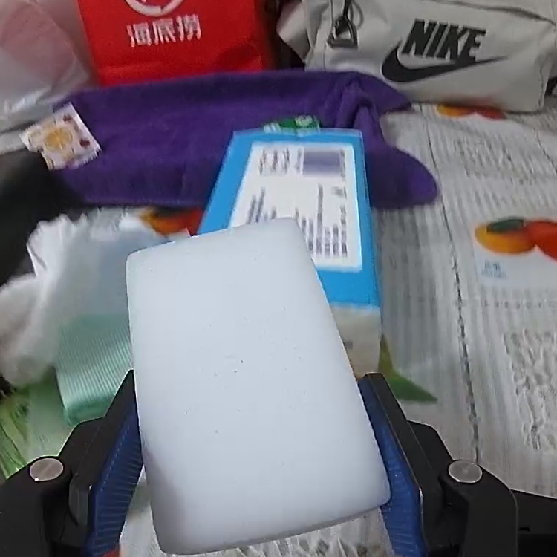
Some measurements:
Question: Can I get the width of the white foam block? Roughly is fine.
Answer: To fit around the white foam block, the fingers should spread 0.05 m.

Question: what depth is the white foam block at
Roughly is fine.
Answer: The white foam block appears at a camera distance of 0.09 m.

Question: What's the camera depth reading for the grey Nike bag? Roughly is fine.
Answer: The image puts the grey Nike bag at a depth of 0.41 m.

